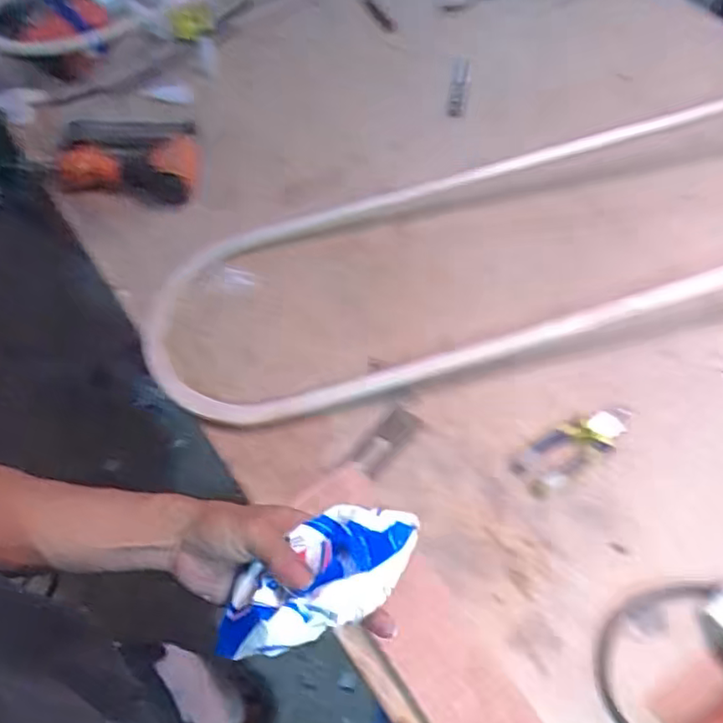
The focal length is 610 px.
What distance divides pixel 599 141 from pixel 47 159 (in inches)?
32.50

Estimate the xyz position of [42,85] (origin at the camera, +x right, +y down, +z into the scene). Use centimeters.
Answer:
(-49.2, -42.5, 93.5)

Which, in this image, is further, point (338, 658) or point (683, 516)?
point (338, 658)

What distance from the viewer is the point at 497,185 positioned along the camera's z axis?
2.994 ft

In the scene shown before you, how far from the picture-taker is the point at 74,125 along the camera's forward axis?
0.930m

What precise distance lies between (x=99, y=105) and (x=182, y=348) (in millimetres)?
428

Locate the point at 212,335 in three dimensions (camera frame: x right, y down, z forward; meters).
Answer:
(-0.198, -0.035, 0.806)

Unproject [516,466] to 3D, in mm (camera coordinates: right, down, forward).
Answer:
(178, 121, 698)

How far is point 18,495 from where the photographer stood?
18.08 inches

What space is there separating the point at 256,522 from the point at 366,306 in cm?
41.8

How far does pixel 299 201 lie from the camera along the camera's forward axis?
1.117 meters

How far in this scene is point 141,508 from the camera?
1.556 feet

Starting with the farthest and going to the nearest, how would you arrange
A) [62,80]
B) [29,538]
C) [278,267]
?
[62,80]
[278,267]
[29,538]

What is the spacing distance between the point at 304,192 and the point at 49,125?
0.416 metres

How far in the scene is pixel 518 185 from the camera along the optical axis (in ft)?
2.981

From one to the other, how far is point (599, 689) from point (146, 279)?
2.399 ft

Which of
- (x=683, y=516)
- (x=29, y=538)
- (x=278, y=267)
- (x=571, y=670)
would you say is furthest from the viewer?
(x=278, y=267)

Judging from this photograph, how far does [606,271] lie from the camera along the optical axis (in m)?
0.834

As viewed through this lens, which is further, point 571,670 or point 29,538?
point 571,670

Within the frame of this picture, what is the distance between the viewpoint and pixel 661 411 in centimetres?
71.3

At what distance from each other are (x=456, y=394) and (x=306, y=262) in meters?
0.274

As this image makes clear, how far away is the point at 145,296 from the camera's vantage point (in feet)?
2.727

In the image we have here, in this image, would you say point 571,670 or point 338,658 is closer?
point 571,670
